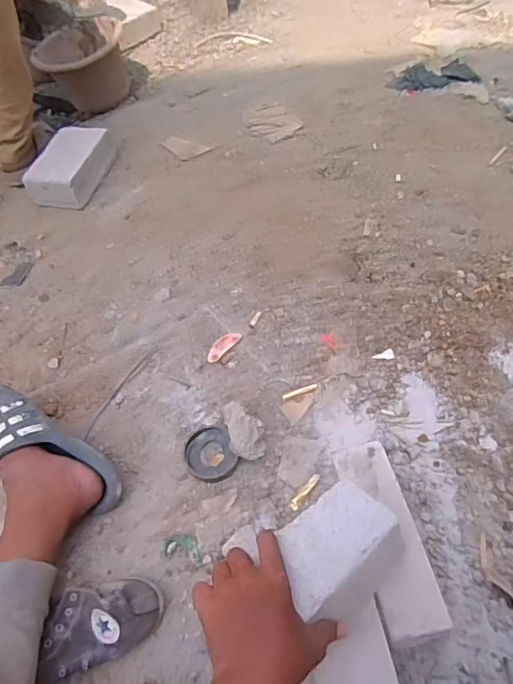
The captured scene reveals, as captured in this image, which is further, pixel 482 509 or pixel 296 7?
pixel 296 7

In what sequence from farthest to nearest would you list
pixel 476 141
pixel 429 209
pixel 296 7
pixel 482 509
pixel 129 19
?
pixel 296 7 → pixel 129 19 → pixel 476 141 → pixel 429 209 → pixel 482 509

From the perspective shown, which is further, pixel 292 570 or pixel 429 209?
pixel 429 209

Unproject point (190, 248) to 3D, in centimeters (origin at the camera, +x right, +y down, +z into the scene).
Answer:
(-13.7, -19.2, 104.0)

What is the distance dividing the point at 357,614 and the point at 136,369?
51.8cm

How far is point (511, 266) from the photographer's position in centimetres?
91.5

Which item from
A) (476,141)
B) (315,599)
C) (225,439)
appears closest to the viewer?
(315,599)

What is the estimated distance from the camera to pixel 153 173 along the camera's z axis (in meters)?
1.195

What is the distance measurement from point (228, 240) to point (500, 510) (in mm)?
687

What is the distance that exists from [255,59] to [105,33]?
447 millimetres

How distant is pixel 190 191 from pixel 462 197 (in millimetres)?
594

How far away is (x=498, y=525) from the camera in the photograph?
665 millimetres

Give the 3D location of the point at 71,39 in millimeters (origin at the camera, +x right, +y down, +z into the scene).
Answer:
(-534, -871, 1451)

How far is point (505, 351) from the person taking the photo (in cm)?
82.9

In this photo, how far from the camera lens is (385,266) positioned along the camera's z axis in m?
0.950

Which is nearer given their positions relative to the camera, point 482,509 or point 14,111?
point 482,509

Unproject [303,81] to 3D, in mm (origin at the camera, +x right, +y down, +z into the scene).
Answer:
(134, -743, 1440)

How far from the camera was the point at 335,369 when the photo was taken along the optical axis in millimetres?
820

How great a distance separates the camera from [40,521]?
0.637 metres

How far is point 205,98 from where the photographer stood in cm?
141.3

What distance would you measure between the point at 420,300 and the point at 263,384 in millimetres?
318

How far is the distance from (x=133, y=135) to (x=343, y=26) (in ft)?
2.917

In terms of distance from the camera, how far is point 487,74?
141.7cm
